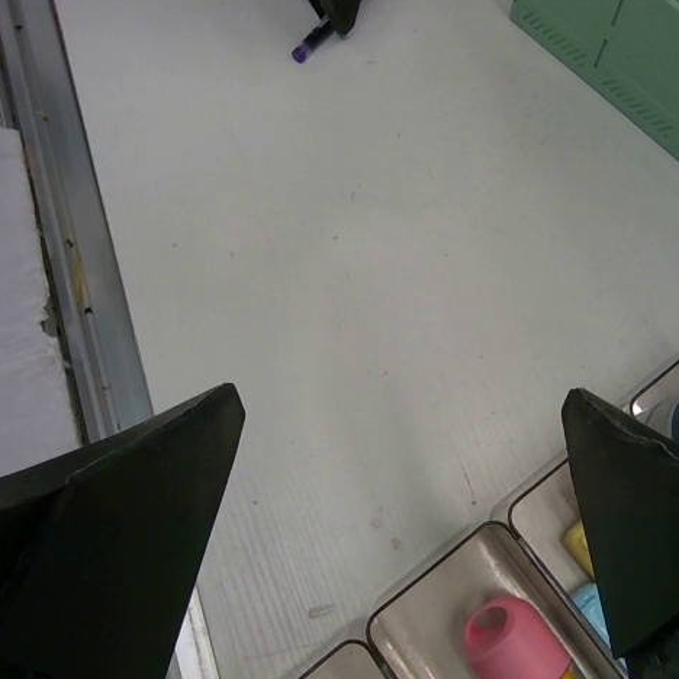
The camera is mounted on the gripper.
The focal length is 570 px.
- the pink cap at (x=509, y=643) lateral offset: Right by 4.5 centimetres
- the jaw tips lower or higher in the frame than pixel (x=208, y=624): Higher
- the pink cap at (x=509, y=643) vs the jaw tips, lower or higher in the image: Lower
